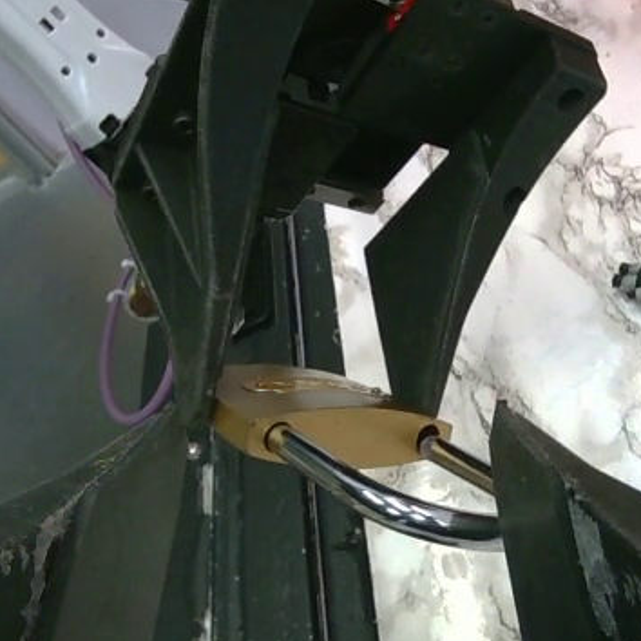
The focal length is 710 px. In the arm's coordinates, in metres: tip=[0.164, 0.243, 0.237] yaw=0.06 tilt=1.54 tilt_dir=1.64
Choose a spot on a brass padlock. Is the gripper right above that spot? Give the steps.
Brass padlock: pixel (346, 417)
Spot straight below the gripper: (359, 454)
Gap right in the picture ≈ -0.012 m
Gap up in the picture ≈ 0.023 m
Picture right, in the arm's axes = (cos(yaw), sin(yaw)) = (cos(0.06), sin(0.06)) = (0.998, 0.060)
Picture up, in the arm's axes = (-sin(yaw), cos(yaw)) = (-0.060, 0.998)
Move = gap right × picture right + gap up × picture up = -0.012 × (0.998, 0.060) + 0.023 × (-0.060, 0.998) = (-0.013, 0.022) m
New position = tip + move = (0.164, 0.243) + (-0.013, 0.022) = (0.151, 0.265) m
Distance to move = √((-0.013)² + 0.022²) = 0.026 m
Lined up (within 0.02 m)? 0.026 ≥ 0.02, so no
